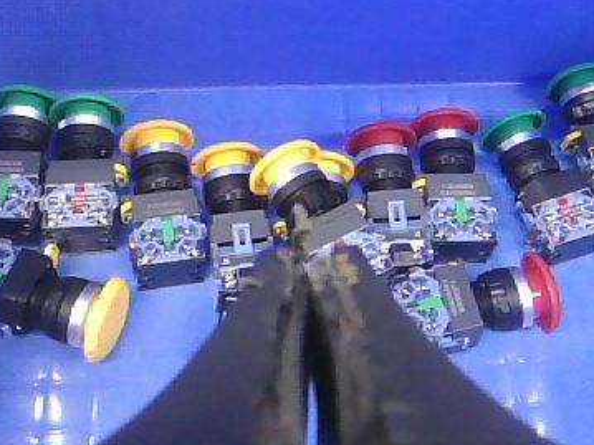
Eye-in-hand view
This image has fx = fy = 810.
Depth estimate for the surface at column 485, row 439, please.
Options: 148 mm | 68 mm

68 mm

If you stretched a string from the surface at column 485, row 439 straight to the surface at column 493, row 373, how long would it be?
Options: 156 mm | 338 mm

338 mm

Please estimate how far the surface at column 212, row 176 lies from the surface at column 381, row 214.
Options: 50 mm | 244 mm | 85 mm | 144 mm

85 mm

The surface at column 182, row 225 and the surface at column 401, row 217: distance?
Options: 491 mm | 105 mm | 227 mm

105 mm

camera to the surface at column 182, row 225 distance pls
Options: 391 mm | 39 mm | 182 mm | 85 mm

391 mm

